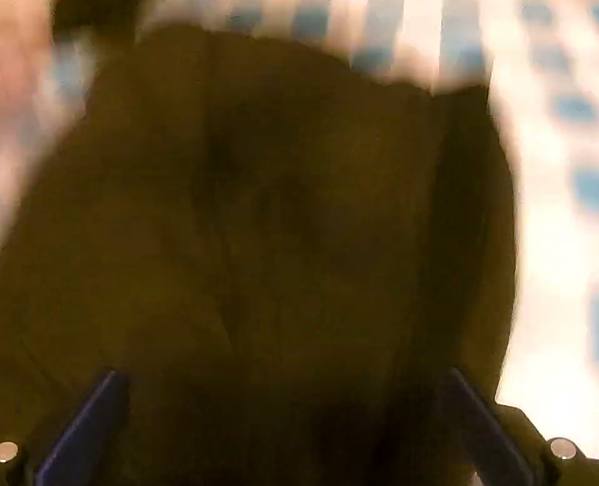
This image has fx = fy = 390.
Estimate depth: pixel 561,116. 258 mm
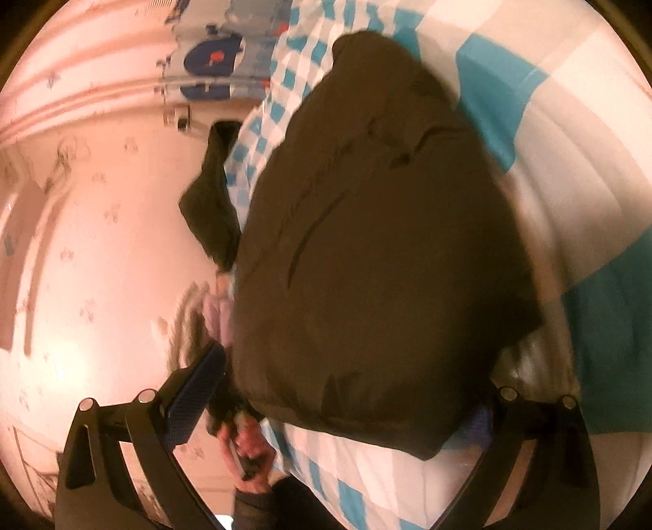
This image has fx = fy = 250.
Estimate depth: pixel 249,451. 307 mm
